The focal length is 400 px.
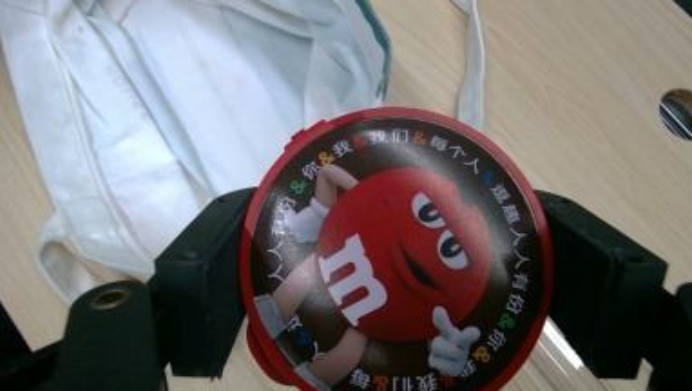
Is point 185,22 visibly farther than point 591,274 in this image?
Yes

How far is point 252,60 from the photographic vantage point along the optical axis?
322 millimetres

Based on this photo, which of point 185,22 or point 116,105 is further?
point 185,22

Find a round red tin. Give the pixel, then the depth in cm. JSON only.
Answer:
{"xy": [394, 259], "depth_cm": 7.7}

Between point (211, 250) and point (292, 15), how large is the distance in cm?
26.9

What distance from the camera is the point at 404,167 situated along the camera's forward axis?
7.9 centimetres

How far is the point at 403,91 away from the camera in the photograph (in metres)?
0.33

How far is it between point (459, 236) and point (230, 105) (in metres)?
0.27

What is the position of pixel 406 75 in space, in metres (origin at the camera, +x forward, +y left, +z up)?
(0.329, -0.051, 0.102)

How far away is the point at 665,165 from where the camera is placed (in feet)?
1.07

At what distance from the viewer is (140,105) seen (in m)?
0.29

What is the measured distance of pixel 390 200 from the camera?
78 millimetres

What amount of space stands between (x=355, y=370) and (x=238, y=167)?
9.65 inches

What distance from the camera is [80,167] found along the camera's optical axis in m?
0.28

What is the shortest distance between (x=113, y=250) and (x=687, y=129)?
1.550 ft

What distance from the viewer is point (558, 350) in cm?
28.6

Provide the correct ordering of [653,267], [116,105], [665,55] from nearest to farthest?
[653,267], [116,105], [665,55]

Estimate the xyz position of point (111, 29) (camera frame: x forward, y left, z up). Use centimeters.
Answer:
(30.8, 18.4, 13.0)
